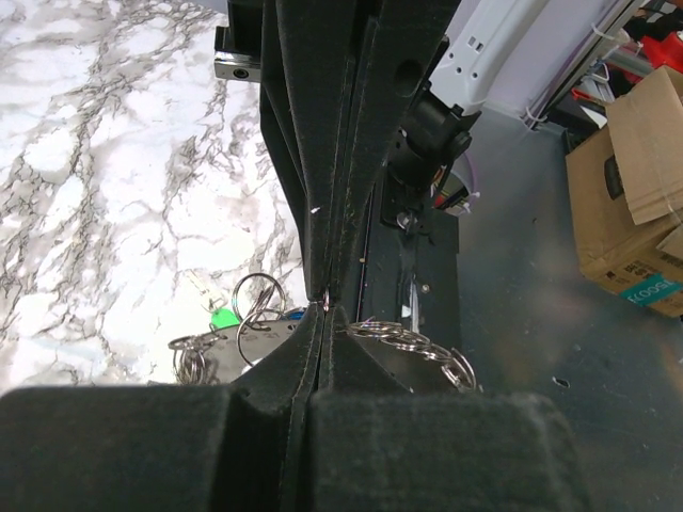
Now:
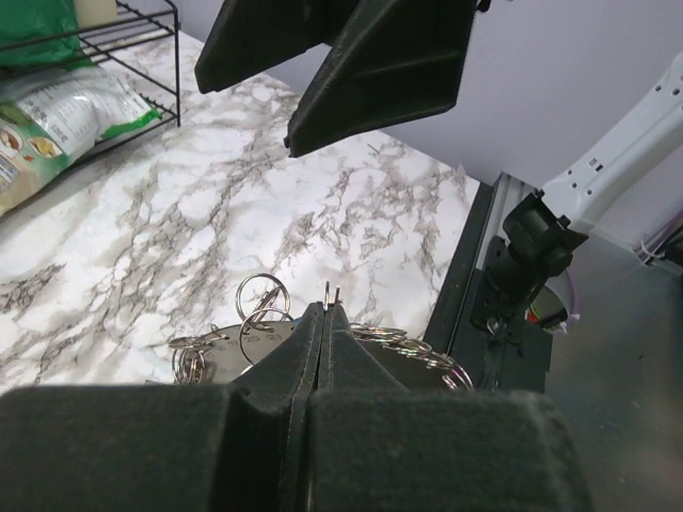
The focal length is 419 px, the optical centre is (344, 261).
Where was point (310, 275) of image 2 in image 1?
[207, 209]
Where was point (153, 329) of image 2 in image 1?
[40, 311]
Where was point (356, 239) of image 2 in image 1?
[250, 158]
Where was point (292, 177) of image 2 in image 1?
[160, 98]
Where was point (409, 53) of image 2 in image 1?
moved
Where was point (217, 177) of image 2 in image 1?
[65, 113]
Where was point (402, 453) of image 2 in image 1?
on the gripper
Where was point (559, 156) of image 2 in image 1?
hidden
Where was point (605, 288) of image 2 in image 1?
[499, 161]
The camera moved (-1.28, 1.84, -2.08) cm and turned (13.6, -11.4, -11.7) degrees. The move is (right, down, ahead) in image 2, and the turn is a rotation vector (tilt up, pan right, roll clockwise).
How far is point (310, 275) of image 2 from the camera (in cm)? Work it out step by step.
In image 1: (207, 209)
Lens distortion: small
Corrected for the turn = (207, 209) rotated by (-13.6, 11.4, 11.7) degrees = (298, 291)
Shift in y = 291 - 275 = 16 px
Pixels from centre = 291 - 261 = 30 px
Depth = (focal length × move down - pixels from centre × move ahead) / shift = (419 × 1.84 - 30 × (-2.08)) / 16 = (770.96 - (-62.4)) / 16 = 833.36 / 16 = 52.1 cm
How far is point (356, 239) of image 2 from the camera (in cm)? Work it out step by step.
In image 1: (250, 158)
Lens distortion: small
Corrected for the turn = (250, 158) rotated by (-13.6, 11.4, 11.7) degrees = (348, 252)
Shift in y = 252 - 239 = 13 px
Pixels from centre = 252 - 261 = -9 px
Depth = (focal length × move down - pixels from centre × move ahead) / shift = (419 × 1.84 - (-9) × (-2.08)) / 13 = (770.96 - 18.72) / 13 = 752.24 / 13 = 57.9 cm
